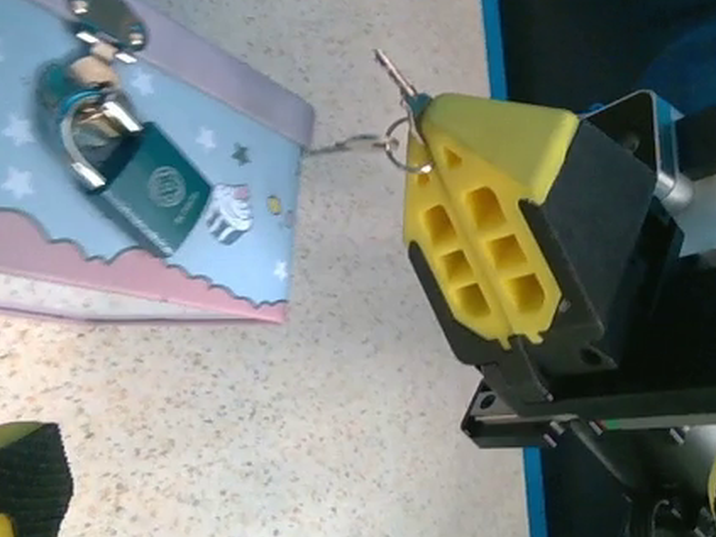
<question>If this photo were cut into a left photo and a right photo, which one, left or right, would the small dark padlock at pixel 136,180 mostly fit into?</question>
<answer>Left.</answer>
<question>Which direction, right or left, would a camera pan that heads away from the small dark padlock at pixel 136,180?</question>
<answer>Right.</answer>
